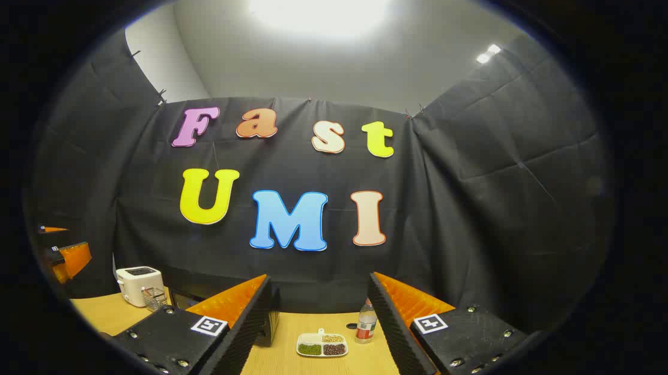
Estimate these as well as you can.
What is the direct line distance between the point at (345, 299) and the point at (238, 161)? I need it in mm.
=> Around 894 millimeters, point to point.
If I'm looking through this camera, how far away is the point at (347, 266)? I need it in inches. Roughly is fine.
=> 30 inches from the camera.
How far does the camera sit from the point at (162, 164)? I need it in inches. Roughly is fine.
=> Looks like 30 inches.
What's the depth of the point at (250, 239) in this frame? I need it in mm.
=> 747 millimeters, roughly.
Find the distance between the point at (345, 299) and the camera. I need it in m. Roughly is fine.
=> 0.71 meters or so.
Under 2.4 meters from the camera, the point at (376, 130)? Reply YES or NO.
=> YES
